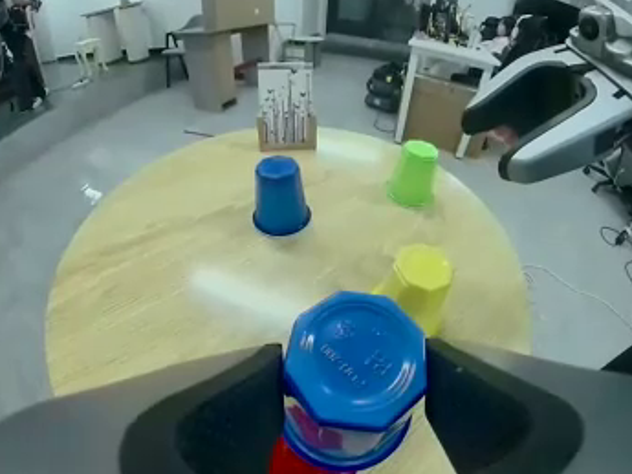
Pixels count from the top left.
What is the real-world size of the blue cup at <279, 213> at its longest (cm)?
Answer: Somewhere around 9.2 centimeters.
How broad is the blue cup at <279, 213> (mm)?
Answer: 54 millimeters wide.
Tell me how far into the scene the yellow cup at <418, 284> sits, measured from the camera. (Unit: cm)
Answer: 20.1 centimeters from the camera.
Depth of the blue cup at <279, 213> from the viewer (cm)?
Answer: It's roughly 31.0 centimeters from the lens.
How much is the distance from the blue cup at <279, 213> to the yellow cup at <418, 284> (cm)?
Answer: roughly 17.9 centimeters
